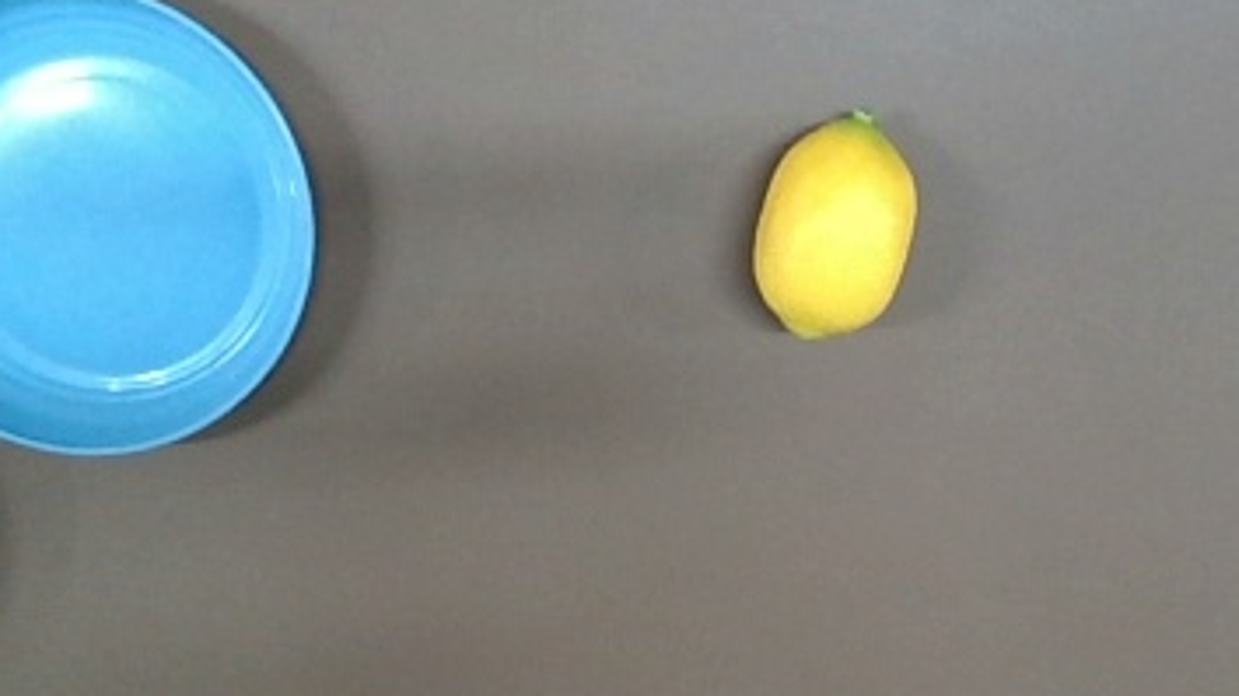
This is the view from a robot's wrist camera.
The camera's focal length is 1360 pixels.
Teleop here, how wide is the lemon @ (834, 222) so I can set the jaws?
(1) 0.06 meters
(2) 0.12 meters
1
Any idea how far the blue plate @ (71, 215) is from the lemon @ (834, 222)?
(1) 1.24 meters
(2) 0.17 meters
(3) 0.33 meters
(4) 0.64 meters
3
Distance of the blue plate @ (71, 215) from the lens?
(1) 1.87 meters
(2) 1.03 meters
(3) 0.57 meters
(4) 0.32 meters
3
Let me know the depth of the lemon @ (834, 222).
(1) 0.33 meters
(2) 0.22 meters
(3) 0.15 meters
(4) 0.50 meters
4
